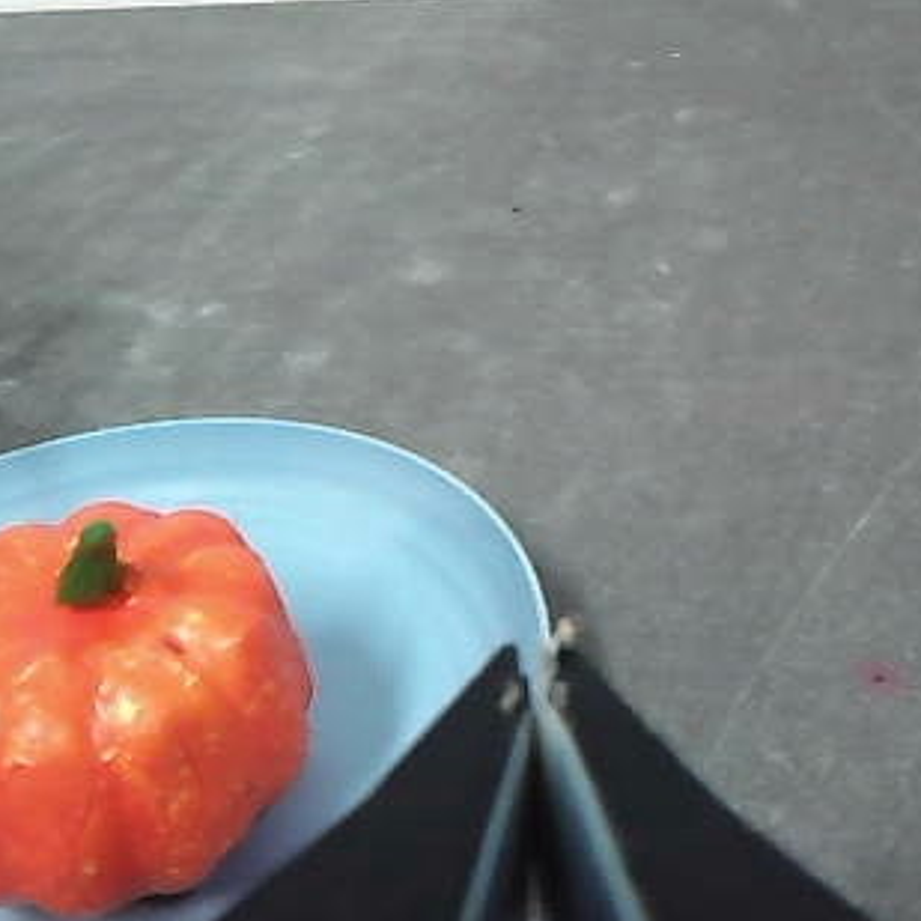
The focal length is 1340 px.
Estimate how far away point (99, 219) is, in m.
0.537
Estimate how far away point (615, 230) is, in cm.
48.4
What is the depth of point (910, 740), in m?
0.276
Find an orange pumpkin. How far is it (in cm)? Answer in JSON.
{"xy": [99, 690], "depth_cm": 23.2}
